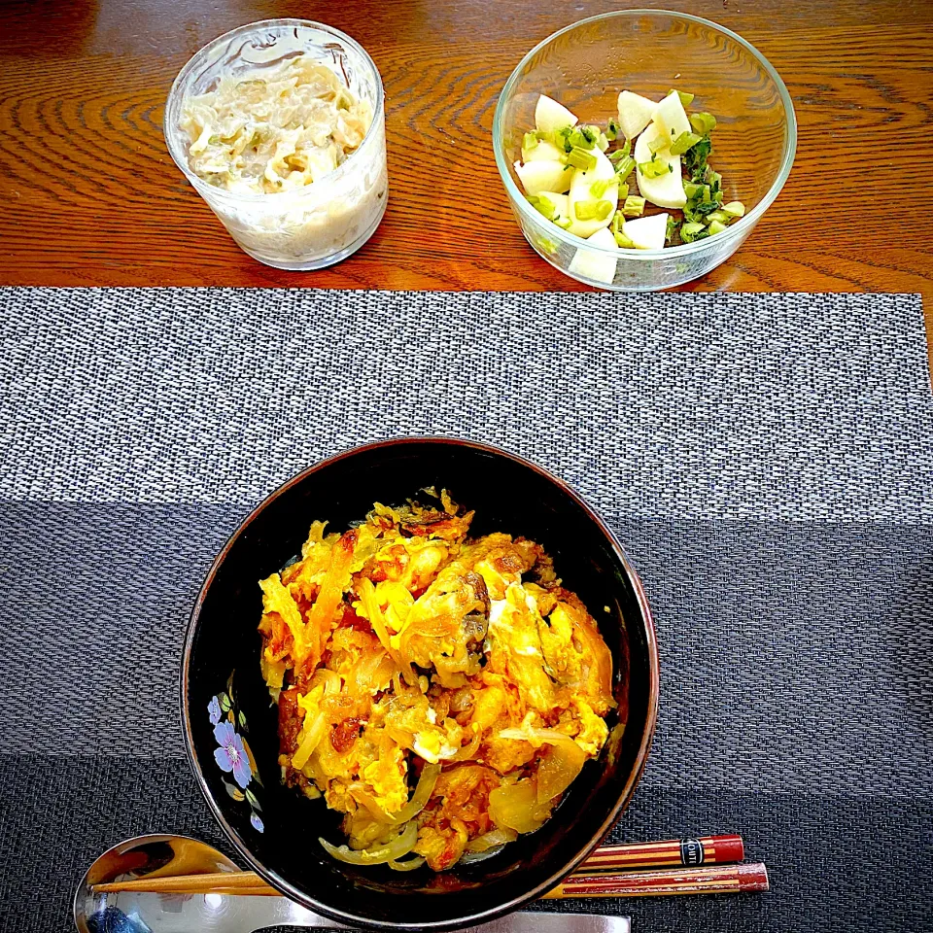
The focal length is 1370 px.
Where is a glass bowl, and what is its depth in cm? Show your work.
Location: (653, 74)
Edges: (499, 106), (796, 147)
Size in pixels = √((796 − 499)² + (147 − 106)²) = 300 px
Actual size ≈ 12.4 cm
Distance = focal length × actual size / size in pixels = 1370 × 12.4 / 300 = 56.6 cm
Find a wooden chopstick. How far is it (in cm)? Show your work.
Location: (584, 875)
Edges: (93, 889), (740, 855)
Size in pixels = √((740 − 93)² + (889 − 855)²) = 648 px
Actual size ≈ 23.0 cm
Distance = focal length × actual size / size in pixels = 1370 × 23.0 / 648 = 48.6 cm
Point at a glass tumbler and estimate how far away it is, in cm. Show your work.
Location: (314, 204)
Edges: (254, 23), (328, 264)
Size in pixels = √((328 − 254)² + (264 − 23)²) = 252 px
Actual size ≈ 10.0 cm
Distance = focal length × actual size / size in pixels = 1370 × 10.0 / 252 = 54.4 cm
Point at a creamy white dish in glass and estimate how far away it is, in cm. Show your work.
Location: (284, 141)
Edges: (237, 30), (334, 261)
Size in pixels = √((334 − 237)² + (261 − 30)²) = 251 px
Actual size ≈ 9.9 cm
Distance = focal length × actual size / size in pixels = 1370 × 9.9 / 251 = 54.0 cm
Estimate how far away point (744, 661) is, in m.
0.512
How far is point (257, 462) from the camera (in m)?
0.537
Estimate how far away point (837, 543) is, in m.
0.524
